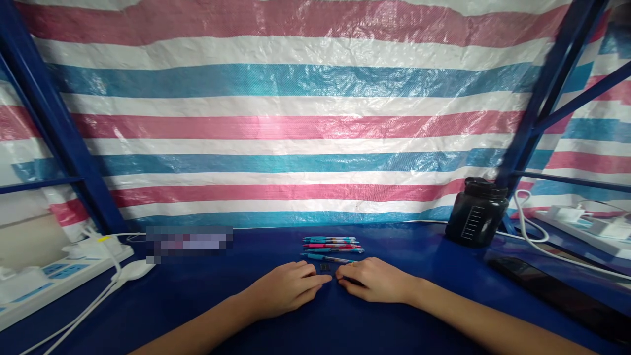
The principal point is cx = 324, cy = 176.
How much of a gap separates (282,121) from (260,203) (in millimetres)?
355

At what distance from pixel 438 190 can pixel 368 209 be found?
23.4 cm

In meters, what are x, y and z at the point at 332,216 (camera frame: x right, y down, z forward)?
(0.029, 0.188, 0.554)

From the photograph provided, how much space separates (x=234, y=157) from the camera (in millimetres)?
472

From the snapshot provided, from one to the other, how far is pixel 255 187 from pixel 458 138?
630 mm

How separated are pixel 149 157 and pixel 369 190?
2.205 feet

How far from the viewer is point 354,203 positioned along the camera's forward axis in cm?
53.2

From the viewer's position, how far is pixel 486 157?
1.632 ft

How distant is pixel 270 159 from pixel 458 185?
638 millimetres

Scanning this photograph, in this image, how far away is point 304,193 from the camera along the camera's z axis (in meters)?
0.53

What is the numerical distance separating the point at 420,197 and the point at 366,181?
183 millimetres

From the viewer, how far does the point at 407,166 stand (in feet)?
1.58

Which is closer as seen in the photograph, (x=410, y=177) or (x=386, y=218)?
(x=410, y=177)

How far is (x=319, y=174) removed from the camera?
50.3 cm

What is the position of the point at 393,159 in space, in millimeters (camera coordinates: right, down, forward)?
(218, -69, 496)

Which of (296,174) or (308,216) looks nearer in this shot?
(296,174)

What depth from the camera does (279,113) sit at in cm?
39.6

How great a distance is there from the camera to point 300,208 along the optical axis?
55.3cm

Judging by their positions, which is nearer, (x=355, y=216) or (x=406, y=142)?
(x=406, y=142)

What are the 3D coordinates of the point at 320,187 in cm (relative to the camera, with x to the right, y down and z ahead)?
(-1.4, 5.0, 52.6)

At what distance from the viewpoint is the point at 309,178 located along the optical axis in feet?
1.67
